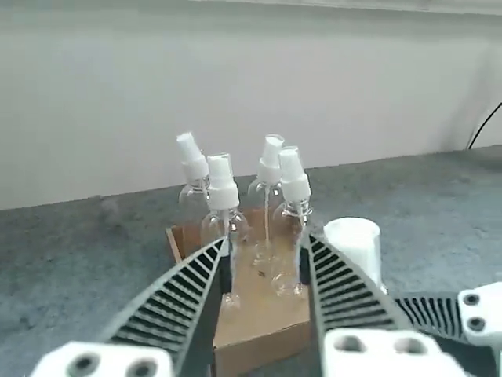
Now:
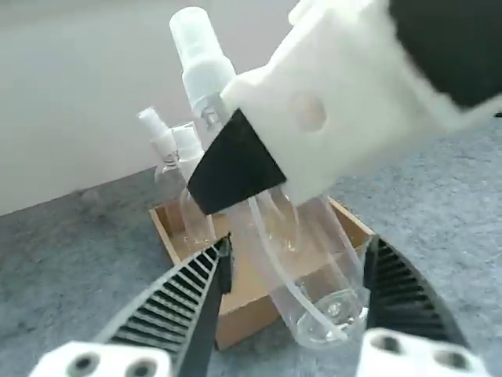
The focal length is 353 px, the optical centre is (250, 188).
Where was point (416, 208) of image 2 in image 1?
[426, 271]
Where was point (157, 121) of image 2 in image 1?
[192, 146]
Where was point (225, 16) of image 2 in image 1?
[268, 58]
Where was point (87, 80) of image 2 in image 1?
[130, 96]
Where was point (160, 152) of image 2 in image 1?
[189, 175]
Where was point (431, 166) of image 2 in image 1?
[446, 231]
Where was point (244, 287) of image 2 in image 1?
[247, 321]
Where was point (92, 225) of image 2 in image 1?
[107, 233]
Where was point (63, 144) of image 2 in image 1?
[95, 150]
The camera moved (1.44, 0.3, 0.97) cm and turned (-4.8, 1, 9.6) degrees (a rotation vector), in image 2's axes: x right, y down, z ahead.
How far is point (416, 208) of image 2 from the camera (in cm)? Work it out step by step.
In image 1: (426, 271)
Lens distortion: small
Without the rotation = (426, 271) rotated by (4.8, -1, -9.6) degrees = (425, 211)
Shift in x = 425 - 416 = 9 px, too small to triangulate
Depth by eye ≈ 37.2 cm
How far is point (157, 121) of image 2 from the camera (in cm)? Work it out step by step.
In image 1: (192, 146)
Lens distortion: small
Without the rotation = (192, 146) rotated by (4.8, -1, -9.6) degrees = (176, 127)
Shift in x = 176 - 157 = 19 px
Pixels from centre = 176 - 250 = -74 px
Depth = (focal length × move right - pixels from centre × move ahead) / shift = (353 × 1.44 - (-74) × 0.97) / 19 = (508.32 - (-71.78)) / 19 = 580.1 / 19 = 30.5 cm
